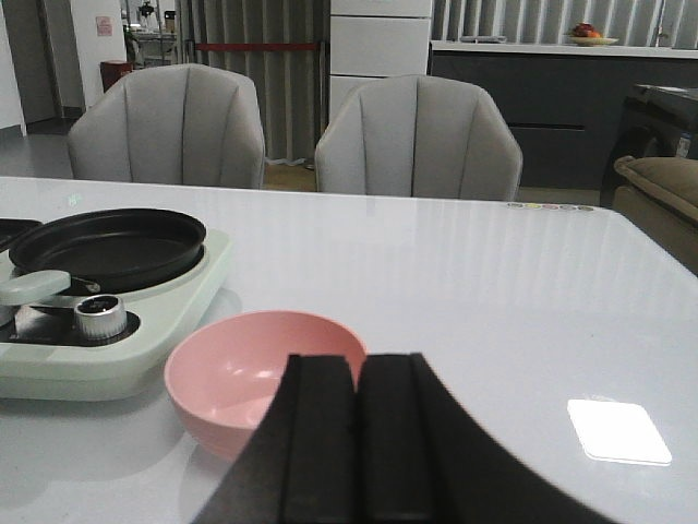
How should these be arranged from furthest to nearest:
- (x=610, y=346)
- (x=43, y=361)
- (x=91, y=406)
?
(x=610, y=346), (x=91, y=406), (x=43, y=361)

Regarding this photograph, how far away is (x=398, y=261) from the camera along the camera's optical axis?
665 mm

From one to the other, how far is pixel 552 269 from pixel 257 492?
0.64 metres

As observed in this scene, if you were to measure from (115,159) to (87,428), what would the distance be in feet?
3.63

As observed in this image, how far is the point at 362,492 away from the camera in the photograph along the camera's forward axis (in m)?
0.08

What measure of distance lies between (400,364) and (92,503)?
29.6cm

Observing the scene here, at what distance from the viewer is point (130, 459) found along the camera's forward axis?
355mm

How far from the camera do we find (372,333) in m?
0.51

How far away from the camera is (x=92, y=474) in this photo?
0.34 metres

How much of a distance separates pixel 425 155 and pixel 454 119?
0.11 metres

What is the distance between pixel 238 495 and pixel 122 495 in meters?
0.31

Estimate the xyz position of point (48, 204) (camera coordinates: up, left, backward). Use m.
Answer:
(0.068, 0.452, -0.824)

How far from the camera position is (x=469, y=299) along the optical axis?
0.58 meters

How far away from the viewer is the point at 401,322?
0.53 meters

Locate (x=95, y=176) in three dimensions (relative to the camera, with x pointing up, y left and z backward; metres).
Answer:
(0.180, 0.616, -1.330)

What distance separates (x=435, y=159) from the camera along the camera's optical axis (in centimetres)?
131.7

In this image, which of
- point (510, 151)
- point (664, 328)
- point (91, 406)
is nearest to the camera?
point (91, 406)

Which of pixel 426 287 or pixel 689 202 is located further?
pixel 689 202

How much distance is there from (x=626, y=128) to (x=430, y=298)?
1821 mm

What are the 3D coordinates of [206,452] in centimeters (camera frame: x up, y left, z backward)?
(-13.6, 9.3, -36.2)

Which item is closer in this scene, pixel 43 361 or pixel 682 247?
pixel 43 361

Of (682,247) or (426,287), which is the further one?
(682,247)

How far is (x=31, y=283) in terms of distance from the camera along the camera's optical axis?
36.1cm
